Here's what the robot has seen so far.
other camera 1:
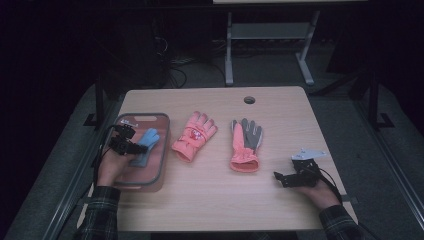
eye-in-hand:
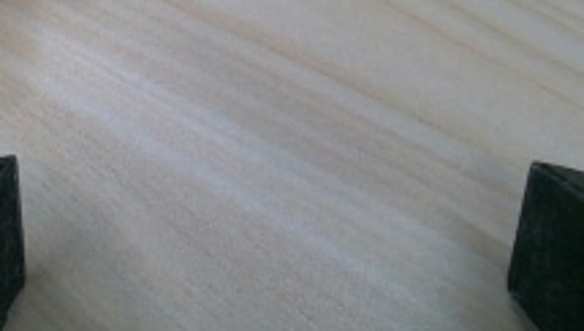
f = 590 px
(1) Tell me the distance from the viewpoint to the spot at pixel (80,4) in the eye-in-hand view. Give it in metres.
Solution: Roughly 0.12 metres from the viewpoint.
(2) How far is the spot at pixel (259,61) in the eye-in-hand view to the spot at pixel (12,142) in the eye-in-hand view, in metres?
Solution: 0.05 metres
